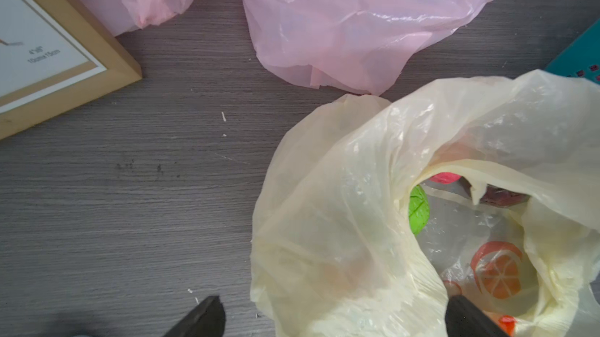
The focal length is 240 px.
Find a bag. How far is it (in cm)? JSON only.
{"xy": [339, 22], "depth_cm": 18.7}
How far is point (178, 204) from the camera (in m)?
0.23
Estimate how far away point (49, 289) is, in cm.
21.0
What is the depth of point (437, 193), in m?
0.26
